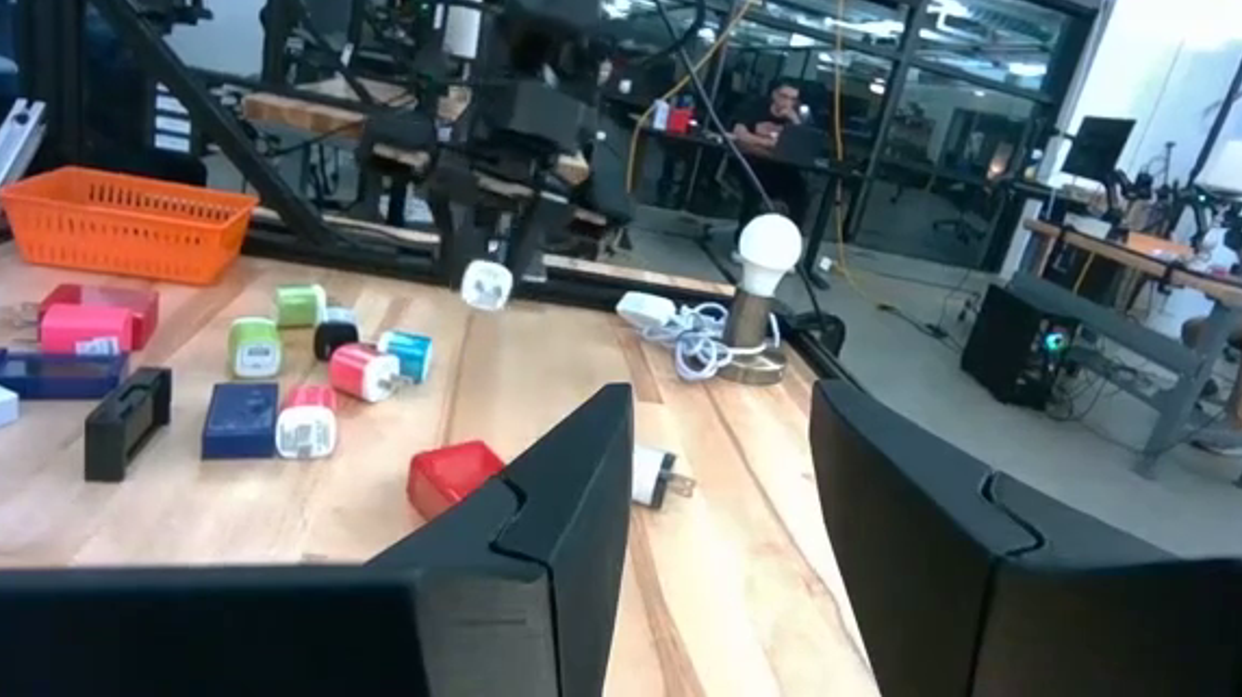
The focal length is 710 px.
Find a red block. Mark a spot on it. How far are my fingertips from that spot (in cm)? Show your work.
Where the fingertips would meet: pixel (742, 429), depth ~ 10.9 cm
Red block: pixel (450, 470), depth ~ 38.4 cm
Ahead = object depth - fingertip depth = 38.4 - 10.9 = 27.5 cm
Right of the fingertips ~ -13.2 cm
Down from the fingertips ~ 6.9 cm
Straight-line distance = sqrt(ahead**2 + right**2 + down**2) = sqrt(27.5**2 + (-13.2)**2 + 6.9**2) = 31.3 cm
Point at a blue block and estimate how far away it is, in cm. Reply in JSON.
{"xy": [244, 411], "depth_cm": 40.6}
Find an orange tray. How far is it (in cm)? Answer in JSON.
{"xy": [98, 220], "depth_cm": 53.9}
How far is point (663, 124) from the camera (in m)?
3.85
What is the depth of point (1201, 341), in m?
2.58
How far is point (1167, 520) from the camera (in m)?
2.34
